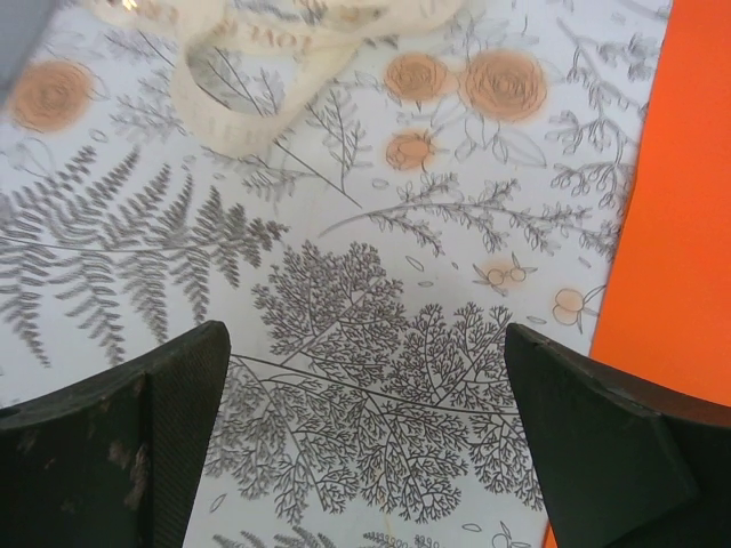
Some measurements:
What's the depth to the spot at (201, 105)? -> The spot at (201, 105) sits about 8.3in away.
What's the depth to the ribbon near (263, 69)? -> The ribbon near (263, 69) sits about 8.5in away.
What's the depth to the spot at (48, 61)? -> The spot at (48, 61) sits about 8.7in away.
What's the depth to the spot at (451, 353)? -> The spot at (451, 353) sits about 6.9in away.
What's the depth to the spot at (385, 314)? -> The spot at (385, 314) sits about 7.1in away.
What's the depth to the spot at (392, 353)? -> The spot at (392, 353) sits about 6.9in away.
